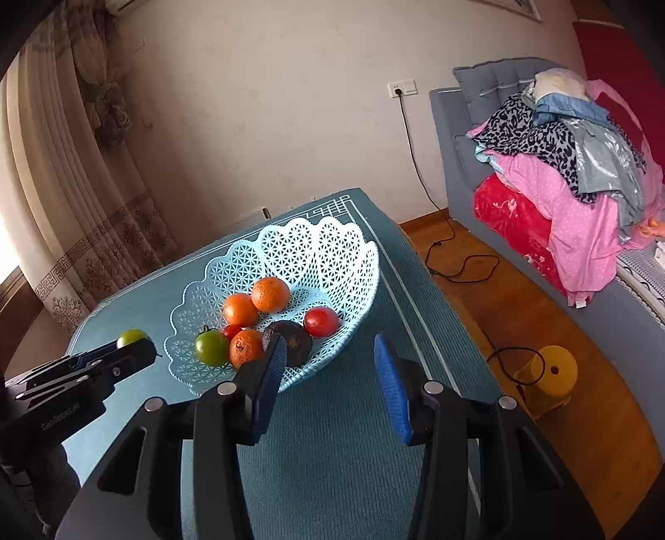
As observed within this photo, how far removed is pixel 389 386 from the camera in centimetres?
8.9

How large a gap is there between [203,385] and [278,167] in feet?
4.329

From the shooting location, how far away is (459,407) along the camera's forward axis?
0.065 meters

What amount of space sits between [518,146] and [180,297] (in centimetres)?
135.7

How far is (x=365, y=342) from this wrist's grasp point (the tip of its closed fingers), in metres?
0.093

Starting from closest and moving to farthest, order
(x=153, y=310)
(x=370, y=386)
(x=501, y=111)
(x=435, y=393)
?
1. (x=435, y=393)
2. (x=370, y=386)
3. (x=153, y=310)
4. (x=501, y=111)

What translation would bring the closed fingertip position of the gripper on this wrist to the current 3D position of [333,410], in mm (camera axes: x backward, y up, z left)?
(-44, -66, -2)

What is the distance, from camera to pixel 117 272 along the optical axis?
2.476 ft

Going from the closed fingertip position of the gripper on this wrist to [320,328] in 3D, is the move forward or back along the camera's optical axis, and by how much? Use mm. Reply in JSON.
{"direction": "forward", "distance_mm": 82}

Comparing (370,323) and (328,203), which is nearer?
(370,323)

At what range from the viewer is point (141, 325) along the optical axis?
348 millimetres

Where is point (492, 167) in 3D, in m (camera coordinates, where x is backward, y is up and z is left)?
(-1.073, 0.568, -0.867)

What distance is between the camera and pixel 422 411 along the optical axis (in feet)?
0.229

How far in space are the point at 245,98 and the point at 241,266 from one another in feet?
3.985

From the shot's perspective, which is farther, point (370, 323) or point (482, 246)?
point (482, 246)

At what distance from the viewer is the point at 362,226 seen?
1.184ft

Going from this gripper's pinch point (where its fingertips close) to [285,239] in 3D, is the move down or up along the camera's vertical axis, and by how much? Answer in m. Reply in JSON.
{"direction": "up", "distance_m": 0.078}

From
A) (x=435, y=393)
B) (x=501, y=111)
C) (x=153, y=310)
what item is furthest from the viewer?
(x=501, y=111)

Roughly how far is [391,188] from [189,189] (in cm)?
119.3

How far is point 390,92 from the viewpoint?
1148mm

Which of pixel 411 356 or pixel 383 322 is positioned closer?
pixel 411 356

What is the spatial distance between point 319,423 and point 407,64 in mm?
1648

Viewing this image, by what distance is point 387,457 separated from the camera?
0.134 meters

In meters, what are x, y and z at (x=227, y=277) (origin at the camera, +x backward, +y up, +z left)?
(-0.295, -0.004, 0.125)

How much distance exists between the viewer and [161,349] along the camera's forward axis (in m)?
0.286

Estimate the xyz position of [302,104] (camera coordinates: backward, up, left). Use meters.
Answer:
(-1.127, 0.891, 0.142)

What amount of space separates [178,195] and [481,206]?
1.690m
